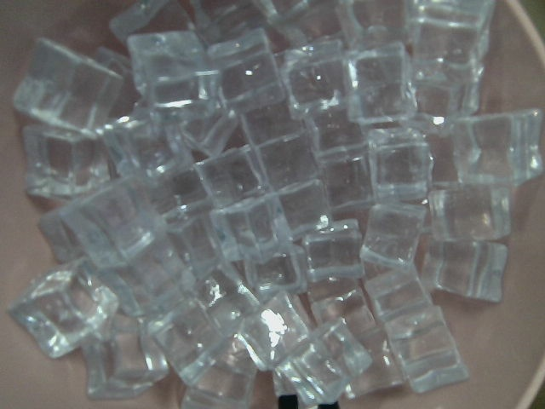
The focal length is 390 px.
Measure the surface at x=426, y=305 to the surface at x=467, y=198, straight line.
In the real scene, the surface at x=426, y=305 and the surface at x=467, y=198 are separated by 1.9 inches, point to point.
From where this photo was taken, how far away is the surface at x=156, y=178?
Relative to the camera, the surface at x=156, y=178 sits at a depth of 5.9 inches.
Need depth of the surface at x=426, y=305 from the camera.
The surface at x=426, y=305 sits 6.4 inches from the camera.
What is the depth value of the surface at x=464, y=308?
The depth of the surface at x=464, y=308 is 6.7 inches.
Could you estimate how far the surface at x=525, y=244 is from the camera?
The surface at x=525, y=244 is at a depth of 6.3 inches.
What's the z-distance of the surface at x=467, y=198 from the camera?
As far as I can tell, the surface at x=467, y=198 is 6.4 inches from the camera.
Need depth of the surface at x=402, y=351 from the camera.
The distance from the camera to the surface at x=402, y=351 is 6.4 inches.
